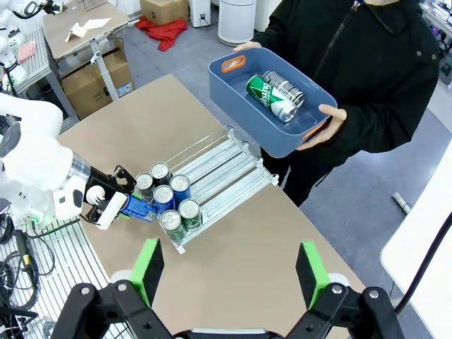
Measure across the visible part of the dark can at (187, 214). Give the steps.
Physical size ≈ 4.8 cm
Endpoints: (181, 217), (200, 211)
Size in the image = √((200 - 181)² + (217 - 211)²) = 20 px
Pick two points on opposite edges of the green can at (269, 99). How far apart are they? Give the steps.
Physical size ≈ 5.0 cm
Endpoints: (264, 106), (278, 90)
Size in the image = √((278 - 264)² + (106 - 90)²) = 21 px
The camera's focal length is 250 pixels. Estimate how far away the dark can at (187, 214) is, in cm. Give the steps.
Depth = focal length × physical size / size in the image = 250 × 4.8 / 20 = 60.0 cm
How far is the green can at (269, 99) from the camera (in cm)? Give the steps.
Depth = focal length × physical size / size in the image = 250 × 5.0 / 21 = 59.5 cm
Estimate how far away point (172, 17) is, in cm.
255.3
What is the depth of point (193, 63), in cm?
235.3
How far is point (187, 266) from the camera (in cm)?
68.5
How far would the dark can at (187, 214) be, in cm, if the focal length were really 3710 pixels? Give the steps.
Depth = focal length × physical size / size in the image = 3710 × 4.8 / 20 = 890.4 cm
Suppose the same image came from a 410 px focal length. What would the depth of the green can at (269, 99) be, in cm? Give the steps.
Depth = focal length × physical size / size in the image = 410 × 5.0 / 21 = 97.6 cm
